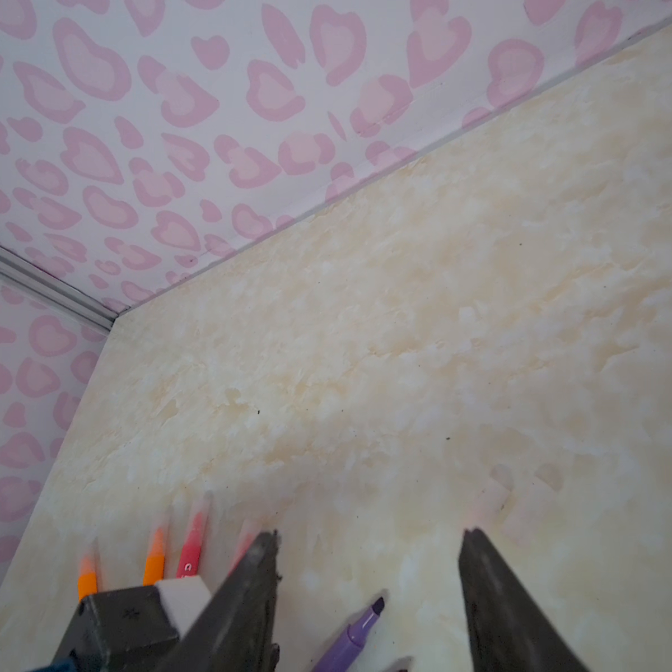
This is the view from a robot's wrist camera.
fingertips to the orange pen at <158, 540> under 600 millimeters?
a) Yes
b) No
a
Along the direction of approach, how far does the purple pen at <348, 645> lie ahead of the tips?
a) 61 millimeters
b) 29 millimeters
a
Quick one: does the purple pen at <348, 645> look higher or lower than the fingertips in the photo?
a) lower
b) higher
a
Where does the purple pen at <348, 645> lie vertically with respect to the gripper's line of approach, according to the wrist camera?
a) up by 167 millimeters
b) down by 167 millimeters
b
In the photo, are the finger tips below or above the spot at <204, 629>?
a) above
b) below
a
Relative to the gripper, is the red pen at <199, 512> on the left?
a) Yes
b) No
a
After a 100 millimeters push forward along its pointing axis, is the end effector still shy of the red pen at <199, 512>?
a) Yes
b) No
a
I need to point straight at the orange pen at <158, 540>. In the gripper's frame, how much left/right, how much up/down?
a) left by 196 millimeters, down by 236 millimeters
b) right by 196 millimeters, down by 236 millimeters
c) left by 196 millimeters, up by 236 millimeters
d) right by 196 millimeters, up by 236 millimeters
a
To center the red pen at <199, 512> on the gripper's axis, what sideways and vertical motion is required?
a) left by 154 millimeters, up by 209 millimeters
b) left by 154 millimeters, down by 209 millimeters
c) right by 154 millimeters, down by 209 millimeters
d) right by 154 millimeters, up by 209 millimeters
b
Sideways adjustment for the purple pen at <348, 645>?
left by 9 millimeters
